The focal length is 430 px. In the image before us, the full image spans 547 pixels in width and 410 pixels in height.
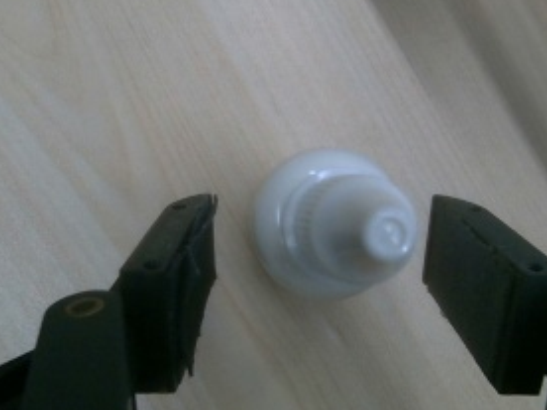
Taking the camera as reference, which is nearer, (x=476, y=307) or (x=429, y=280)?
(x=476, y=307)

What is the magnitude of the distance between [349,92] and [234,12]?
1.72 inches

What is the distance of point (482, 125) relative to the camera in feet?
0.455

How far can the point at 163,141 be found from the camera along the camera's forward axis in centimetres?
13.2

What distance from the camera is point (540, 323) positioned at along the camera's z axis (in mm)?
70

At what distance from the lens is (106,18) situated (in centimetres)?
13.1

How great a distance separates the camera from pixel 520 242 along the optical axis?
7.6 centimetres

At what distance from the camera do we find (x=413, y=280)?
13.7 centimetres

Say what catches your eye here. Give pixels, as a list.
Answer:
- small white bottle (333, 224)

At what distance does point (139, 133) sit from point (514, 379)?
0.113m

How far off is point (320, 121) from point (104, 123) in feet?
0.217

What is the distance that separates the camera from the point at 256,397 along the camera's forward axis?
0.133m

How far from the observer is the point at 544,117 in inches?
5.53

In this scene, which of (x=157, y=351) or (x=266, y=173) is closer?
(x=157, y=351)

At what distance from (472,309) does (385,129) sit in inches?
2.77

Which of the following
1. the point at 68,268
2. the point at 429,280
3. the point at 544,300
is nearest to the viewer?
the point at 544,300

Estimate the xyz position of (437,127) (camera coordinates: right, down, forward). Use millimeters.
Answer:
(53, -25, 138)

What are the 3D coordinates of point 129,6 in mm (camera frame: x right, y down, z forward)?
(-44, -61, 131)
